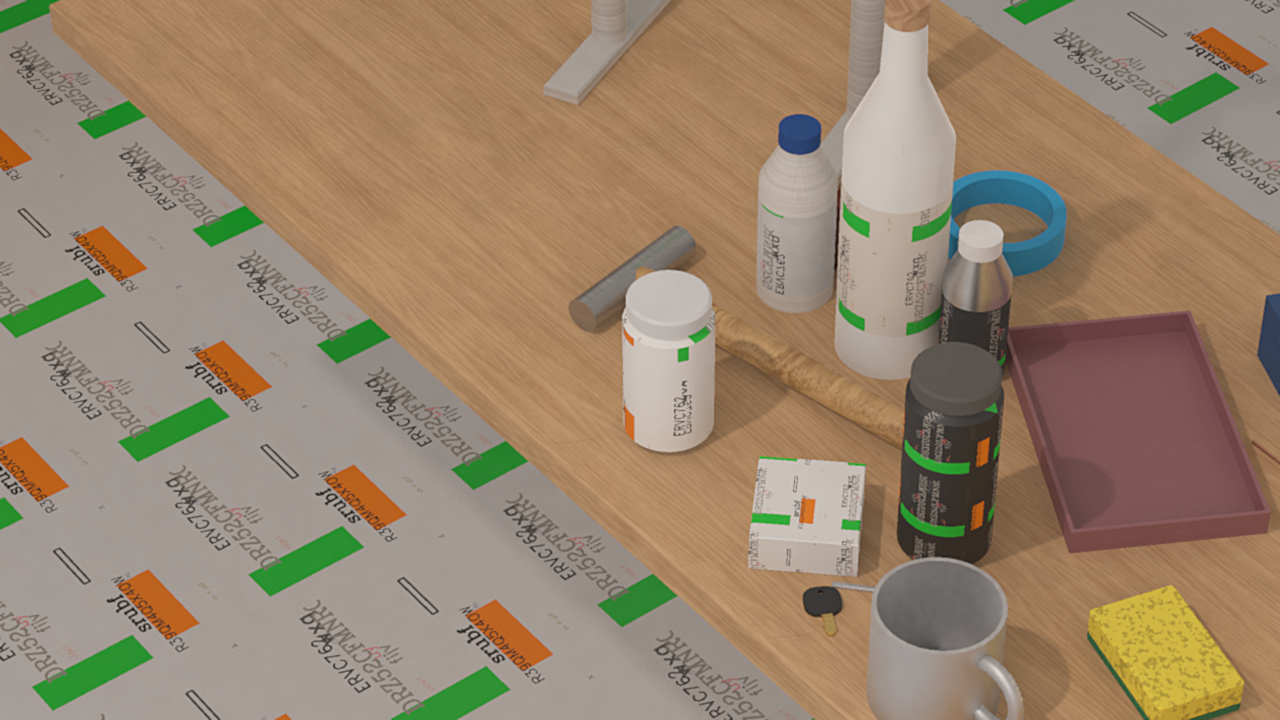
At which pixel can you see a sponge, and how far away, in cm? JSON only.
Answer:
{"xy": [1164, 657], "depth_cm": 219.7}

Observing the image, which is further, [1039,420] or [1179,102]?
[1179,102]

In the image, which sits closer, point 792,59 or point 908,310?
point 908,310

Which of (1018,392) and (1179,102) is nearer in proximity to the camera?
(1018,392)

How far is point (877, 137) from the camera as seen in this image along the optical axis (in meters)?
2.312

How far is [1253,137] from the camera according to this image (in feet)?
13.131

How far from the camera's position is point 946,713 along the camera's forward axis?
2160 mm

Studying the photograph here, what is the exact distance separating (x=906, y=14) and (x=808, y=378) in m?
0.286

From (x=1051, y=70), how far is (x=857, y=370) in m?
1.728

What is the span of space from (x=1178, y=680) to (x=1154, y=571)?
0.127m

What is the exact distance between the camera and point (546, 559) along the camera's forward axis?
348.7 cm

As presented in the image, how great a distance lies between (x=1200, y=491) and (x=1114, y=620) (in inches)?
6.48

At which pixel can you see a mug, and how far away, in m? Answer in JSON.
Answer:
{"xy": [939, 622], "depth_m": 2.222}

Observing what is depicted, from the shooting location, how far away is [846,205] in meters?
2.363

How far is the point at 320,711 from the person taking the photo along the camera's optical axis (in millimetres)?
3332

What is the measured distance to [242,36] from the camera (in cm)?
274.7

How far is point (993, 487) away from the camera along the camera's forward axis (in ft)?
7.415

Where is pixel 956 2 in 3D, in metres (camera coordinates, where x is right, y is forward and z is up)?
(0.384, 4.205, 0.434)

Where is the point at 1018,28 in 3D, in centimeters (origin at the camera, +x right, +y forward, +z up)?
(45.5, 416.4, 39.8)
